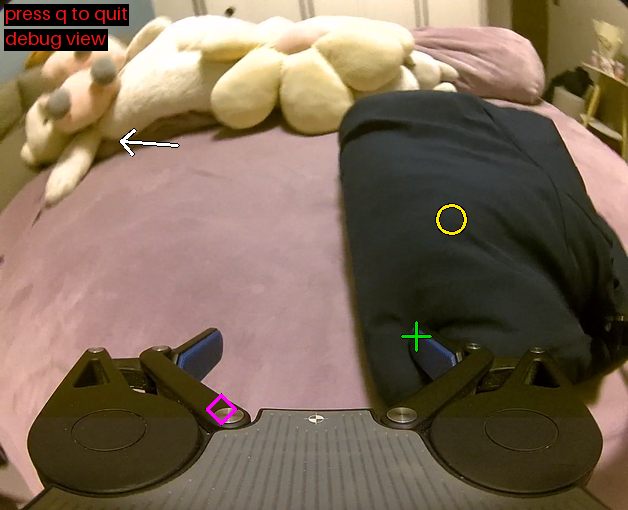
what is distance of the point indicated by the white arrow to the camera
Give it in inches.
30.1 inches.
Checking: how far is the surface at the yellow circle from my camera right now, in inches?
5.7 inches.
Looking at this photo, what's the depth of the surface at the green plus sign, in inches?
5.0 inches.
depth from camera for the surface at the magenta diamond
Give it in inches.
2.5 inches.
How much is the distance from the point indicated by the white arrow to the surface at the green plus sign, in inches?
40.9 inches.
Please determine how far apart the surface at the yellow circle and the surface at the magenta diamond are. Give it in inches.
5.6 inches.
